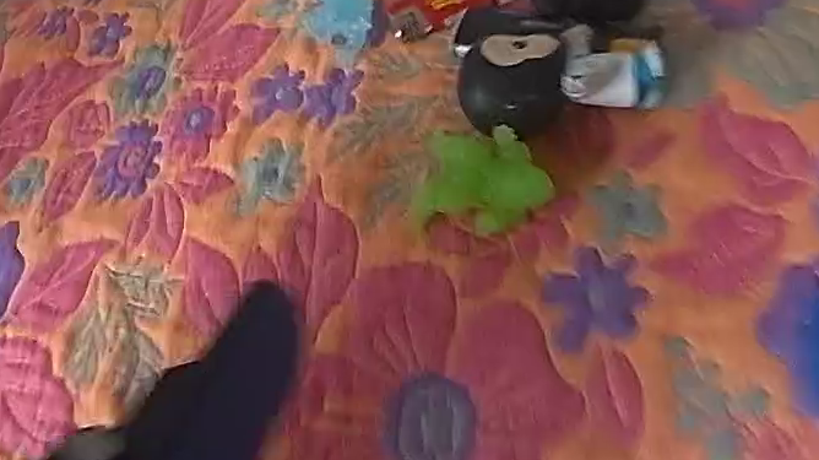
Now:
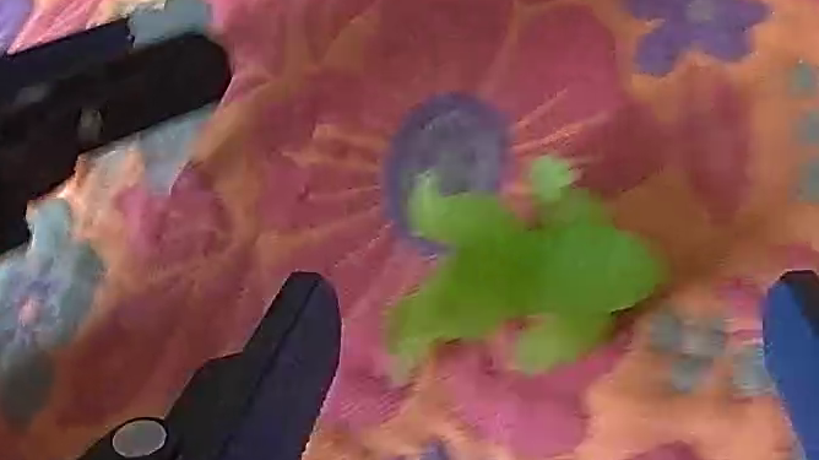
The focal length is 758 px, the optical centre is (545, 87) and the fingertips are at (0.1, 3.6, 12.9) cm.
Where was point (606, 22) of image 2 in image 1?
[532, 311]
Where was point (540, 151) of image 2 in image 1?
[497, 415]
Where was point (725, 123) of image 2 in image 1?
[625, 385]
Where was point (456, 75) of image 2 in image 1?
[425, 358]
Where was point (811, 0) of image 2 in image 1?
[679, 285]
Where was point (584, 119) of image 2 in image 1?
[526, 389]
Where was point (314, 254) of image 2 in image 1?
out of view
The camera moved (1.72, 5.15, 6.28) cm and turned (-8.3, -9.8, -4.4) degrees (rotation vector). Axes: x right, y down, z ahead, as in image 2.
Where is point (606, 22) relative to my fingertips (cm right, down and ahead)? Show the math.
Match in image 1: (532, 311)
Lens distortion: small
With the camera's turn undone = (532, 311) rotated by (8.3, 9.8, 4.4) degrees = (648, 201)
Disparity in y = 201 - 22 = 179 px
Pixels from centre = 201 - 87 = 114 px
Depth = (focal length × move down - pixels from centre × move ahead) / disparity = (758 × 5.15 - 114 × 6.28) / 179 = (3903.7 - 715.92) / 179 = 3187.78 / 179 = 17.8 cm
Right of the camera = (x - centre x) × depth / focal length = (606 - 545) × 17.8 / 758 = 1.4 cm
Down from the camera = (y - centre y) × depth / focal length = (22 - 87) × 17.8 / 758 = -1.5 cm
Offset = (right, down, depth) - fingertips = (1.4, -1.5, 17.8) - (0.1, 3.6, 12.9) = (1.3, -5.1, 4.9) cm
Would the fingertips close on that exact spot? no
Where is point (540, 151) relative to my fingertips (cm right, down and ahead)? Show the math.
Match in image 1: (497, 415)
Lens distortion: too large to triangulate
Depth by eye ≈ 15.4 cm
Right of the camera = (x - centre x) × depth / focal length = (540 - 545) × 15.4 / 758 = -0.1 cm
Down from the camera = (y - centre y) × depth / focal length = (151 - 87) × 15.4 / 758 = 1.3 cm
Offset = (right, down, depth) - fingertips = (-0.1, 1.3, 15.4) - (0.1, 3.6, 12.9) = (-0.2, -2.3, 2.5) cm
Would the fingertips close on that exact spot? no
